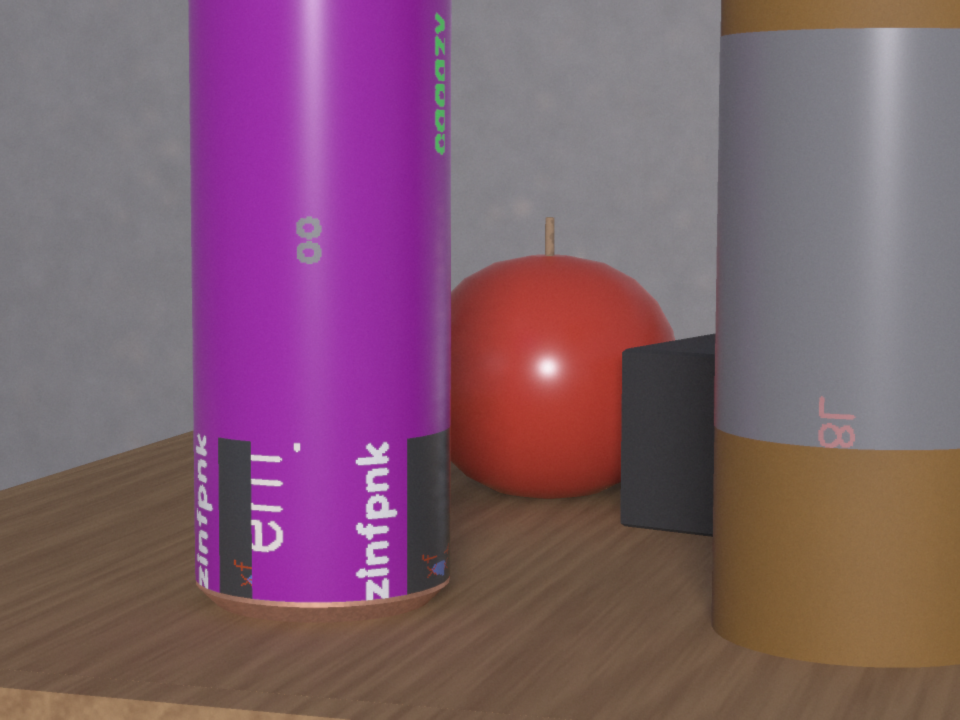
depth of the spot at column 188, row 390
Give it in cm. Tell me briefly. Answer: Somewhere near 373.8 centimetres.
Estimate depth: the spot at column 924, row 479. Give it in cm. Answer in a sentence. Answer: It's roughly 36.5 centimetres from the lens.
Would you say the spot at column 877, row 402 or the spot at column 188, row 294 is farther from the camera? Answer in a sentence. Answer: My answer is the spot at column 188, row 294.
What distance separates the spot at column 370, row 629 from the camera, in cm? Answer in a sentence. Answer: That's 39.6 centimetres.
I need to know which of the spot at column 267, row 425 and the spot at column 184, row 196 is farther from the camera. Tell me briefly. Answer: Farther: the spot at column 184, row 196
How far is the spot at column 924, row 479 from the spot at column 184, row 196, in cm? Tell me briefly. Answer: About 340.9 centimetres apart.
